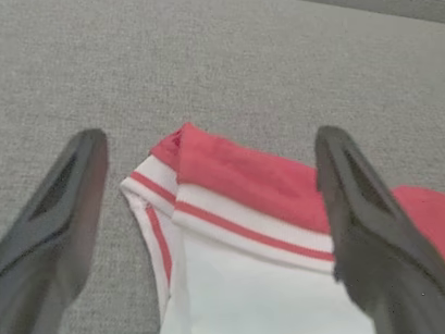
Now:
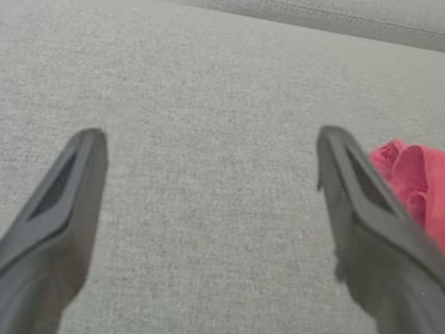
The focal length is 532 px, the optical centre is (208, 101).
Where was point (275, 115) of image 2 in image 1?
[301, 116]
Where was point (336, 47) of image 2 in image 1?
[358, 28]
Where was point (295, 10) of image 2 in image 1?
out of view
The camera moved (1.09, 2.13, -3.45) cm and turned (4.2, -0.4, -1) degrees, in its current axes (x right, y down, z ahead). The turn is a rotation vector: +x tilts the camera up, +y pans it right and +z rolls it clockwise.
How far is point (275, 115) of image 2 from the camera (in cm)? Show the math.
Same point in image 1: (301, 116)
Lens distortion: small
Without the rotation = (301, 116) rotated by (-4.2, 0.4, 1) degrees = (305, 157)
Parallax in y = 157 - 115 = 42 px
Pixels from centre = 157 - 101 = 56 px
Depth = (focal length * move down - pixels from centre * move ahead) / parallax = (532 * 2.13 - 56 * (-3.45)) / 42 = (1133.16 - (-193.2)) / 42 = 1326.36 / 42 = 31.6 cm
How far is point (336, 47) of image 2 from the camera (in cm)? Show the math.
Same point in image 1: (358, 28)
Lens distortion: small
Without the rotation = (358, 28) rotated by (-4.2, 0.4, 1) degrees = (362, 70)
Parallax in x = 362 - 336 = 26 px
Pixels from centre = 362 - 208 = 154 px
Depth = (focal length * move right - pixels from centre * move ahead) / parallax = (532 * 1.09 - 154 * (-3.45)) / 26 = (579.88 - (-531.3)) / 26 = 1111.18 / 26 = 42.7 cm
